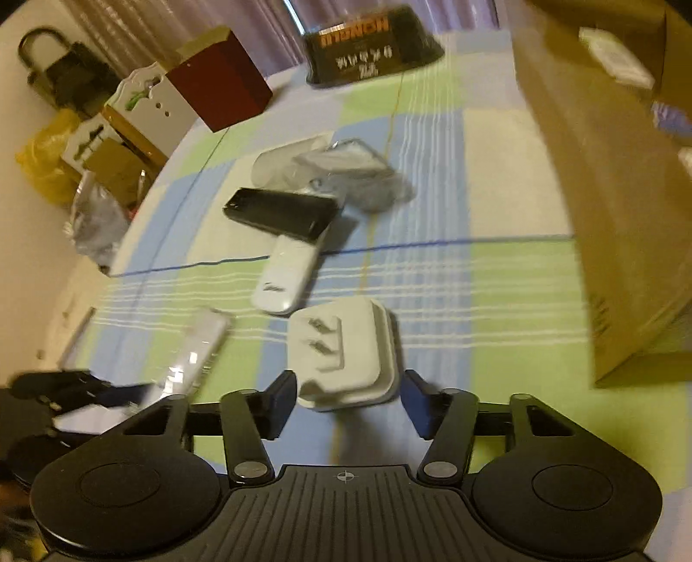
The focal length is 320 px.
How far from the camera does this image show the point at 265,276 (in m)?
0.244

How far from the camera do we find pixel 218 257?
300 millimetres

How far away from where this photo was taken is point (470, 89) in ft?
0.945

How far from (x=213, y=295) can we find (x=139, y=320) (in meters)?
0.120

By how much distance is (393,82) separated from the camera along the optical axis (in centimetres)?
34.5

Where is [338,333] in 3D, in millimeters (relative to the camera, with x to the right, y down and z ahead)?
(-3, 14, 137)

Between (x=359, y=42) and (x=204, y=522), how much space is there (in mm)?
472

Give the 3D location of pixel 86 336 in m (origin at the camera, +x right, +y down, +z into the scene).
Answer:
(-0.370, 0.053, 0.353)

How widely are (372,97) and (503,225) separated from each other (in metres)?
0.253

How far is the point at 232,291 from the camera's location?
0.269 metres

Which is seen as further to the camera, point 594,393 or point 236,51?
point 236,51

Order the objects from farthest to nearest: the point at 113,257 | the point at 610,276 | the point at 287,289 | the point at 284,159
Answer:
the point at 113,257 > the point at 284,159 > the point at 287,289 > the point at 610,276

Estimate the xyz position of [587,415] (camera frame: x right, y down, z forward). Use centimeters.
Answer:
(13.1, 6.2, 13.0)

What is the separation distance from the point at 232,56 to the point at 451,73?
30.6 centimetres

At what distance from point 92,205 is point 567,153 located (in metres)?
1.258

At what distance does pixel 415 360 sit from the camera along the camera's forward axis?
18.4 centimetres

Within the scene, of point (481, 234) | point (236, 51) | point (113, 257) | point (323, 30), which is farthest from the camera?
point (113, 257)

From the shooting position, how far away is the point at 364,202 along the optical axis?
0.239 meters

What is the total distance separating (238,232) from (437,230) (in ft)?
0.630

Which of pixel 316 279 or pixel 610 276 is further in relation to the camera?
pixel 316 279

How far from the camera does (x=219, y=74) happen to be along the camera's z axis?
0.359m

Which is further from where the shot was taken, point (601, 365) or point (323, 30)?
point (323, 30)

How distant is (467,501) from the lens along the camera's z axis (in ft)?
0.152
